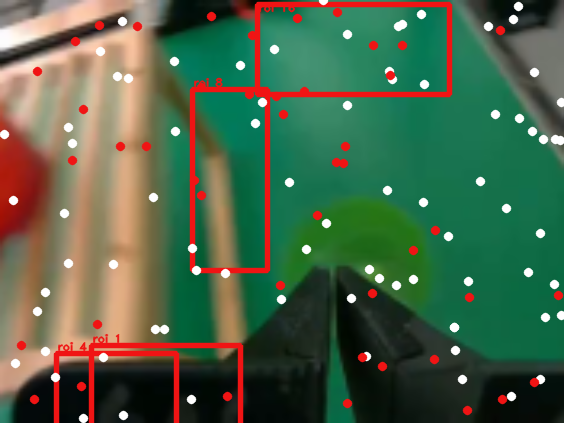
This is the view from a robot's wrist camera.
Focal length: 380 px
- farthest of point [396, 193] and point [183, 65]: Point [183, 65].
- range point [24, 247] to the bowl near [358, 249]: 24.1 cm.
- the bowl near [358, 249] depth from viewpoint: 33.3 cm.
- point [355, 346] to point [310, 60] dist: 44.4 cm.
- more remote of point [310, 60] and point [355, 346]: Point [310, 60].
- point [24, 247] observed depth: 20.5 cm.
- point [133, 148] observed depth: 22.5 cm.
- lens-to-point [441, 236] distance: 32.4 cm.
